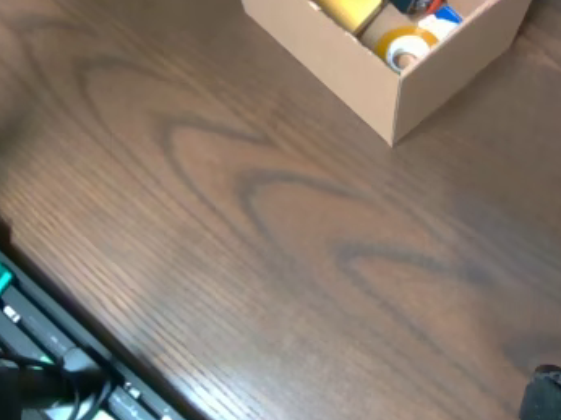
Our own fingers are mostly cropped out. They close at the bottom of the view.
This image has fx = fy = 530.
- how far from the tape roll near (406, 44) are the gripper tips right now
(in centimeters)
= 39.4
